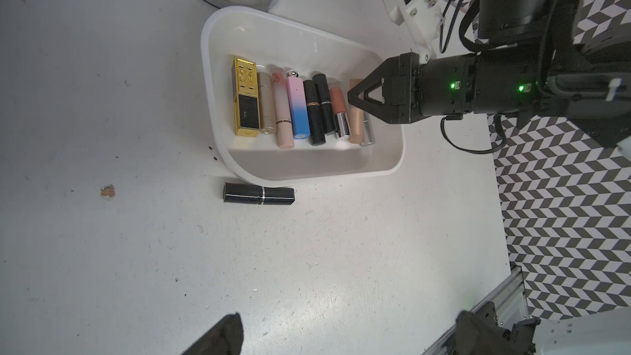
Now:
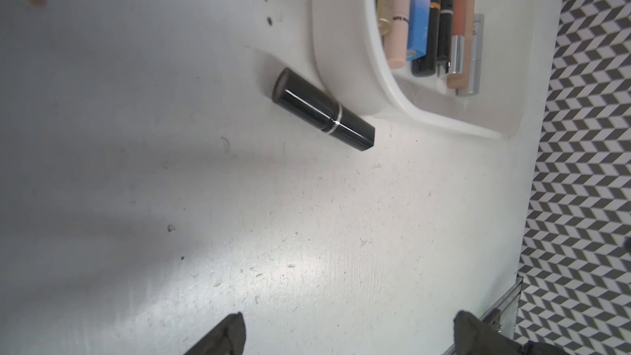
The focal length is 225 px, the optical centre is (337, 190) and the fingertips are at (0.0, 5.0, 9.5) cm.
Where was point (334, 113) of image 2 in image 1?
[260, 193]
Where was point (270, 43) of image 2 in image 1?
[218, 169]
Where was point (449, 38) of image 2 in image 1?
[333, 116]
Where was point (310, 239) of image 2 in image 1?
[266, 270]
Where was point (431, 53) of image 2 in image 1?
[315, 132]
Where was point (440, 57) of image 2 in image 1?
[328, 130]
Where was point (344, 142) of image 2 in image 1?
[277, 205]
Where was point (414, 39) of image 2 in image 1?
[297, 129]
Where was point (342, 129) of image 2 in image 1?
[269, 199]
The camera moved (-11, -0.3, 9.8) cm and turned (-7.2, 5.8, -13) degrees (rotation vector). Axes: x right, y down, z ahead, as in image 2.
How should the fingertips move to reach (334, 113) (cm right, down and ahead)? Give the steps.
Match in image 1: (260, 193)
Lens distortion: small
With the camera's turn undone = (260, 193) rotated by (7.2, -5.8, 13) degrees = (237, 143)
Disparity in x = 237 - 334 = -97 px
Pixels from centre = 237 - 337 = -100 px
Depth = (focal length · move right - pixels from centre · move ahead) / disparity = (225 · (-11) - (-100) · 9.8) / (-97) = (-2475 - (-980)) / (-97) = -1495 / (-97) = 15.4 cm
Right of the camera ≈ -0.3 cm
Down from the camera ≈ -5.0 cm
Offset = (right, down, depth) - fingertips = (-0.3, -5.0, 15.4) - (0.0, 5.0, 9.5) = (-0.3, -10.0, 5.9) cm
Is that point where the fingertips would close? no
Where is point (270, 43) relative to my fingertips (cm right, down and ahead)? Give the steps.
Match in image 1: (218, 169)
Lens distortion: small
With the camera's turn undone = (218, 169) rotated by (7.2, -5.8, 13) degrees = (195, 106)
Disparity in x = 195 - 270 = -75 px
Pixels from centre = 195 - 337 = -142 px
Depth = (focal length · move right - pixels from centre · move ahead) / disparity = (225 · (-11) - (-142) · 9.8) / (-75) = (-2475 - (-1391.6)) / (-75) = -1083.4 / (-75) = 14.4 cm
Right of the camera ≈ -4.4 cm
Down from the camera ≈ -8.9 cm
Offset = (right, down, depth) - fingertips = (-4.4, -8.9, 14.4) - (0.0, 5.0, 9.5) = (-4.4, -13.9, 4.9) cm
Is that point where the fingertips would close? no
